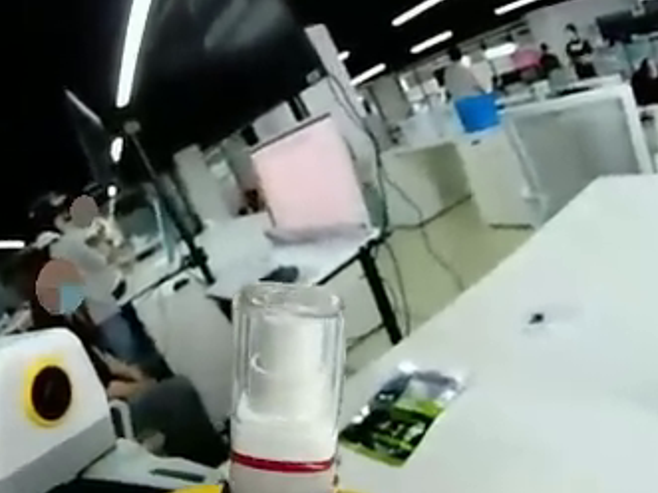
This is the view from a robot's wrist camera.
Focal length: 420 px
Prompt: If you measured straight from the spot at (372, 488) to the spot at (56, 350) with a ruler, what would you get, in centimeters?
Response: ~35 centimeters

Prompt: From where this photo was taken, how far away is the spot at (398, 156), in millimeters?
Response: It's about 3762 millimeters away.

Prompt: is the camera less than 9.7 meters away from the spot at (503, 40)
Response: Yes.

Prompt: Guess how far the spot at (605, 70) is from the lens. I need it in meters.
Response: Around 4.35 meters.

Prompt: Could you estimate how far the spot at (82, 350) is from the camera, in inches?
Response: Roughly 6 inches.

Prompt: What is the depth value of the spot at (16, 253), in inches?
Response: 156 inches.

